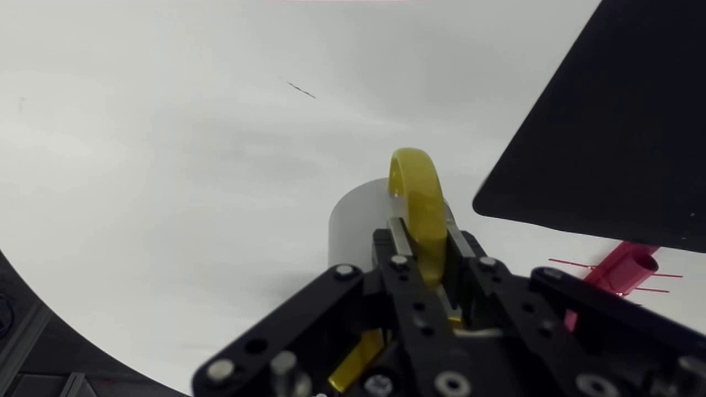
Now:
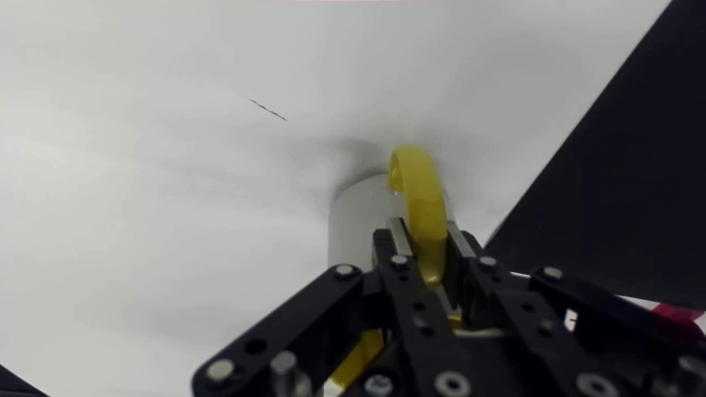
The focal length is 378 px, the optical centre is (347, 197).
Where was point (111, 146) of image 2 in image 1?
[177, 125]
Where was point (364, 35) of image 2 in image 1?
[376, 30]
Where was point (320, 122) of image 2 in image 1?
[342, 99]
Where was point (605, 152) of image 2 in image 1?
[565, 114]
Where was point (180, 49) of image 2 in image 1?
[236, 46]
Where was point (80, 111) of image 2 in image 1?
[155, 97]
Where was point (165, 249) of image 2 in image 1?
[214, 210]
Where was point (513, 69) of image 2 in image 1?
[489, 51]
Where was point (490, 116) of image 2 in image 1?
[474, 89]
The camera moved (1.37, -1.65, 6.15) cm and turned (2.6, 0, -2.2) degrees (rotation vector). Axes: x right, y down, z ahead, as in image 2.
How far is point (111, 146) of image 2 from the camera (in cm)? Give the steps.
Match in image 1: (177, 125)
Lens distortion: small
Corrected for the turn = (177, 125) rotated by (-2.6, 0, 2.2) degrees = (181, 136)
Parallax in x = 181 - 111 = 70 px
Pixels from centre = 181 - 347 = -166 px
Depth = (focal length · move right - pixels from centre · move ahead) / parallax = (378 · 1.37 - (-166) · 6.15) / 70 = (517.86 - (-1020.9)) / 70 = 1538.76 / 70 = 22.0 cm
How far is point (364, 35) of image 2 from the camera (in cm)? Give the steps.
Match in image 1: (376, 30)
Lens distortion: small
Corrected for the turn = (376, 30) rotated by (-2.6, 0, 2.2) degrees = (381, 51)
Parallax in x = 381 - 364 = 17 px
Pixels from centre = 381 - 347 = 34 px
Depth = (focal length · move right - pixels from centre · move ahead) / parallax = (378 · 1.37 - 34 · 6.15) / 17 = (517.86 - 209.1) / 17 = 308.76 / 17 = 18.2 cm
